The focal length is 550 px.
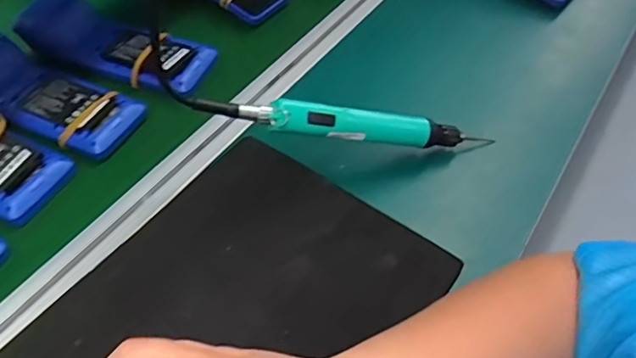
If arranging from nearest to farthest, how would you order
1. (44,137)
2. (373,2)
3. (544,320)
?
(544,320), (44,137), (373,2)

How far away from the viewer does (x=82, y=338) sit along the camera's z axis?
42.9 cm

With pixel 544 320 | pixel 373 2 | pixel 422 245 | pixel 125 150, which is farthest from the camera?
pixel 373 2

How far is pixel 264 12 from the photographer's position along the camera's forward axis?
2.269 feet

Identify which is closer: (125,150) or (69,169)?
(69,169)

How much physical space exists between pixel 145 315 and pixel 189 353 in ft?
0.661

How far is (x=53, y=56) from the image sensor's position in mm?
633

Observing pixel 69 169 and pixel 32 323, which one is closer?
pixel 32 323

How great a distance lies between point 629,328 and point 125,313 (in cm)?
35.6

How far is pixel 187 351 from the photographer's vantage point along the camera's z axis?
26.1 centimetres

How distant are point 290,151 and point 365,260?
0.130 m

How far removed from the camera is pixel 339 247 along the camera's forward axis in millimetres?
494

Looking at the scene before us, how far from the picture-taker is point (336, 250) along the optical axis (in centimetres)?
49.2

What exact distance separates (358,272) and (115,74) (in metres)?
0.354

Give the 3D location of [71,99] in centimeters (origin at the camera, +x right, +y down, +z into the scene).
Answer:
(-25.9, -8.3, 58.3)

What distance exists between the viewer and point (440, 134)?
0.555 meters

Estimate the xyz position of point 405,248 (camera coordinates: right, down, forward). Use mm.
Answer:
(79, 62, 496)

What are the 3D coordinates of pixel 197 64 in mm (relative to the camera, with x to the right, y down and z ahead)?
(-138, -130, 632)

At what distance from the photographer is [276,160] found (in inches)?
21.45

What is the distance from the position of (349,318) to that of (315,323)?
2.9 centimetres

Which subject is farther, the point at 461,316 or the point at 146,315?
the point at 146,315

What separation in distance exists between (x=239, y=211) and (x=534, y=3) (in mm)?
520

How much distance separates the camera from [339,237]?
0.499 metres
